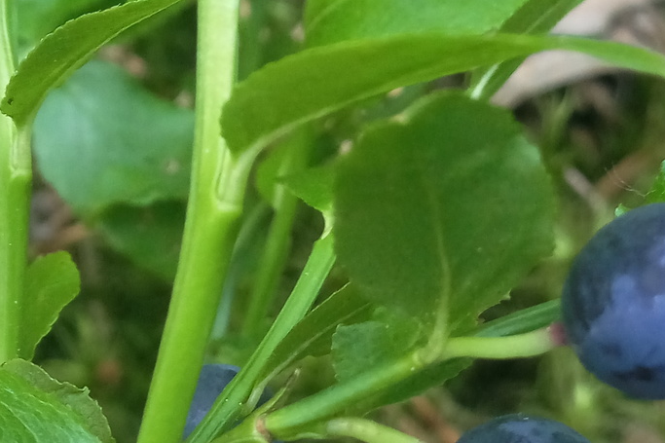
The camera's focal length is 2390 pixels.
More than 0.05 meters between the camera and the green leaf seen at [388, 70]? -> yes
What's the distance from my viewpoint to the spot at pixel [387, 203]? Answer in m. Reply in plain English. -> Looks like 0.100 meters.
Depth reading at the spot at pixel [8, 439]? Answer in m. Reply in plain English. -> Maybe 0.113 meters.
